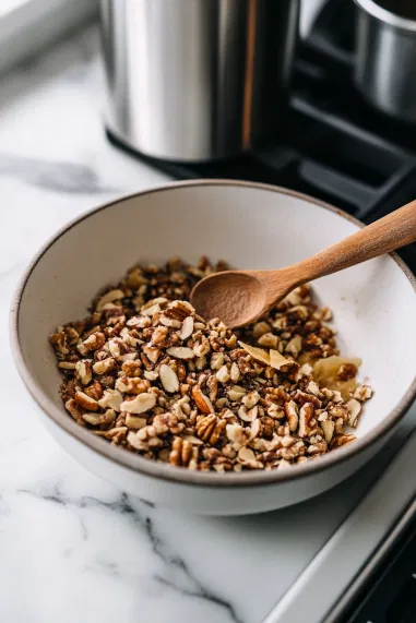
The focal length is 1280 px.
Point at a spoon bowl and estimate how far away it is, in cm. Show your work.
Pixel: (229, 297)
Endpoints: (191, 298), (265, 296)
Apparent span = √((265 − 191)² + (298 − 296)²) = 74 px
Physical span ≈ 4.0 cm
Depth = focal length × physical span ÷ apparent span = 1280 × 4.0 ÷ 74 = 69.2 cm
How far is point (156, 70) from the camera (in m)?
0.734
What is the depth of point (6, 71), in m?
0.873
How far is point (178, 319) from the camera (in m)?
0.662
